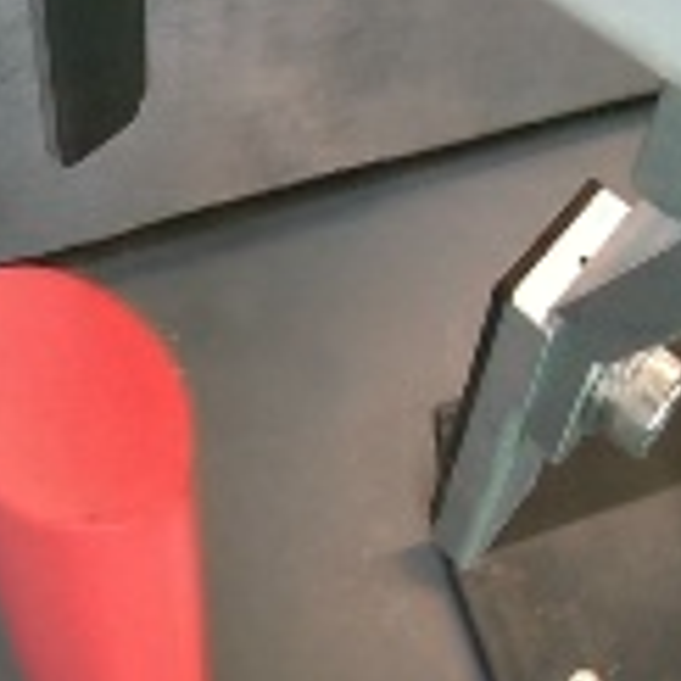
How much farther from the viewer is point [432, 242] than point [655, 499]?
about 6.7 centimeters
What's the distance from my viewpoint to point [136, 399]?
about 14.3 centimeters
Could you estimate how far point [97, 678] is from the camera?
about 16.1 centimeters
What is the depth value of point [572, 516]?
about 31.4 centimeters
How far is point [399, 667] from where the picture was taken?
about 28.7 centimeters
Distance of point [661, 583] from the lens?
about 30.5 centimeters
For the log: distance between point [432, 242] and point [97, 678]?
about 25.7 centimeters
